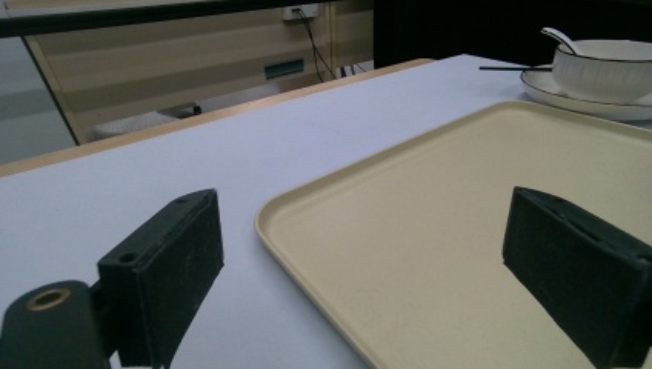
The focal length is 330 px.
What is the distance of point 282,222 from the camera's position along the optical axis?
10.16 inches

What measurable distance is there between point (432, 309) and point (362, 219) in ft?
0.289

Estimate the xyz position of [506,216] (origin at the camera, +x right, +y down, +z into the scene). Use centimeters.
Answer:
(13.6, 2.4, 25.1)

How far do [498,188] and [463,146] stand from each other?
0.255 ft

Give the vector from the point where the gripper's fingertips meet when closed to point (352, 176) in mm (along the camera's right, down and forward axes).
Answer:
(15, -15, 192)

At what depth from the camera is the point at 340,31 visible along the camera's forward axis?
1.596 m

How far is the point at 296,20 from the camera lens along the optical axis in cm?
146.6

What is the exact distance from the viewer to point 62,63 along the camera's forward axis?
1.126m

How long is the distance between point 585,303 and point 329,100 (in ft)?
1.457

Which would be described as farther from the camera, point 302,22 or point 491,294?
point 302,22

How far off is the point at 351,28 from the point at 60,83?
1.213 metres

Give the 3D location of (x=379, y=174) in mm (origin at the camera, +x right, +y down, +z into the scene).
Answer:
(48, -9, 308)

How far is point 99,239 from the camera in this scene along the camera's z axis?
25.4cm

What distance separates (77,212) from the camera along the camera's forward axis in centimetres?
28.3

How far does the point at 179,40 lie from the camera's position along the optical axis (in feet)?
4.193

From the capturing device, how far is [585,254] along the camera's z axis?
2.75 inches

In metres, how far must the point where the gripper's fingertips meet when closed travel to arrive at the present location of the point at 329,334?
0.098

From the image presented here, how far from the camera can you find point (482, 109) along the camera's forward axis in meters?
0.401

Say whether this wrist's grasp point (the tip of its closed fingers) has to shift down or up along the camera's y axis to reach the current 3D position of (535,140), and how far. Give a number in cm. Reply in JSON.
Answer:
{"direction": "up", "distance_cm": 5.4}

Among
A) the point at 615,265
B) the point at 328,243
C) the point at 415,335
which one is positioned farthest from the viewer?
the point at 328,243

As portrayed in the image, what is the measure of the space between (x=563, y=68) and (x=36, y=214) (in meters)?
0.559

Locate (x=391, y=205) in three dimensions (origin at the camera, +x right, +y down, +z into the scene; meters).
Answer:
(0.052, 0.016, 0.269)

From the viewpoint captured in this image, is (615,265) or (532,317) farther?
(532,317)

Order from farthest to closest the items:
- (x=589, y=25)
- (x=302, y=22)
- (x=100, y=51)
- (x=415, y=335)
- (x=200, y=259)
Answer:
(x=302, y=22), (x=100, y=51), (x=589, y=25), (x=415, y=335), (x=200, y=259)

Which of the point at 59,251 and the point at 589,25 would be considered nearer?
the point at 59,251

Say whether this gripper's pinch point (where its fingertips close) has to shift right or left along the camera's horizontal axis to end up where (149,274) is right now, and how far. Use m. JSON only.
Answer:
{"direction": "left", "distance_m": 0.043}

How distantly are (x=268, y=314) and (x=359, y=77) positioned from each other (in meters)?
0.540
